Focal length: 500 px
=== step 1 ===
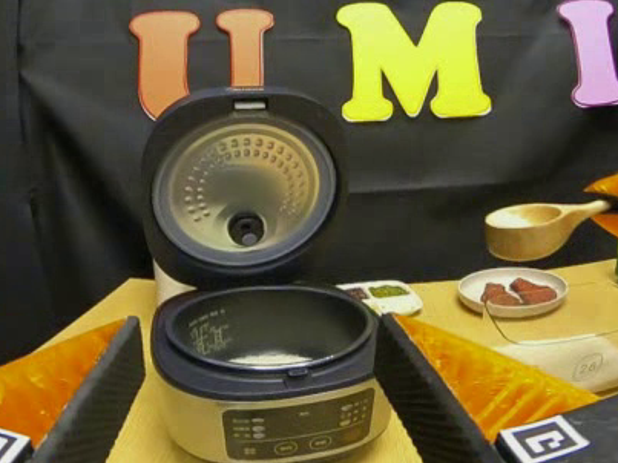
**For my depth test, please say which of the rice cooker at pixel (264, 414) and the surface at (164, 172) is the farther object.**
surface at (164, 172)

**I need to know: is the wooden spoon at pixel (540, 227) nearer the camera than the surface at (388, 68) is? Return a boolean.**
true

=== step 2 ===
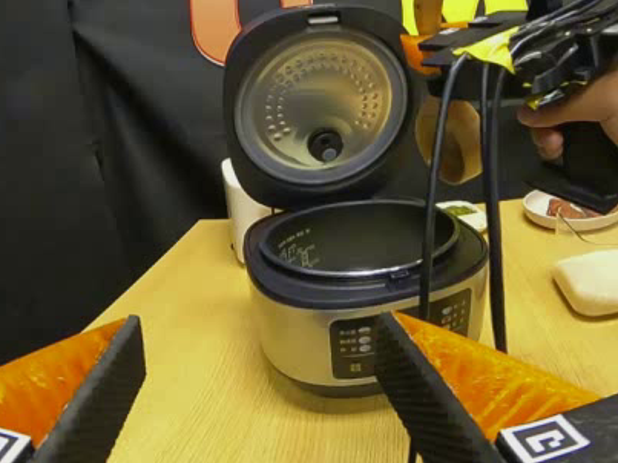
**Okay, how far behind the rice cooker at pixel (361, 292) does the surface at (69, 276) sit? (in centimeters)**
62.1

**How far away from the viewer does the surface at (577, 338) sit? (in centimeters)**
47.1

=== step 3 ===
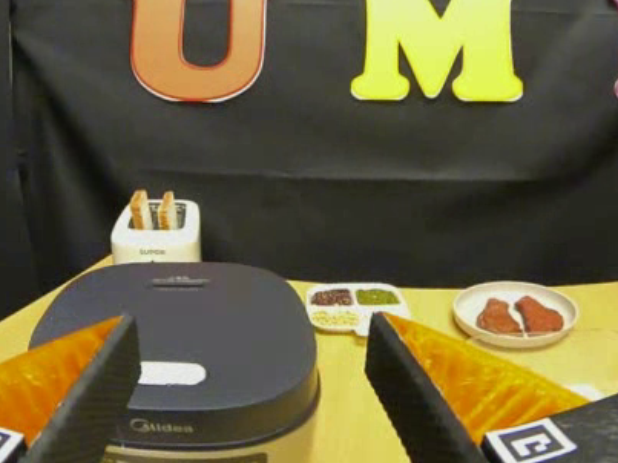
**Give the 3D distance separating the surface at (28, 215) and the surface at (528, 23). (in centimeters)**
116.8

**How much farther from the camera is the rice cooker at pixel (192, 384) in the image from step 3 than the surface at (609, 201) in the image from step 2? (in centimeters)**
4.3

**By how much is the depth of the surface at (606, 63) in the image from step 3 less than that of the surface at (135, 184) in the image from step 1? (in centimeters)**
19.2

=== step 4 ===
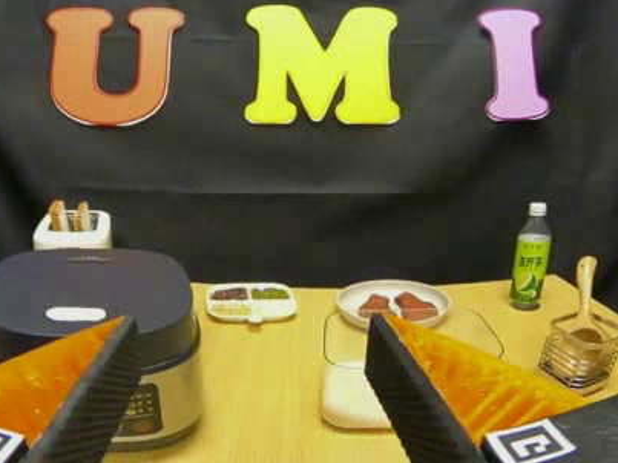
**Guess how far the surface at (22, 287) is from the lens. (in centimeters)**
42.9

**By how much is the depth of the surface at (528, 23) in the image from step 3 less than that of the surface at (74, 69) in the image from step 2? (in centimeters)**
12.8

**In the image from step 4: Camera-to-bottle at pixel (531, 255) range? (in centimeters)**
78.4

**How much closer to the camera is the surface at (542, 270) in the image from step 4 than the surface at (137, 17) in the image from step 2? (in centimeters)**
13.1

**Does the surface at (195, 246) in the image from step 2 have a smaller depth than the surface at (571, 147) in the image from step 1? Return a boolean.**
true

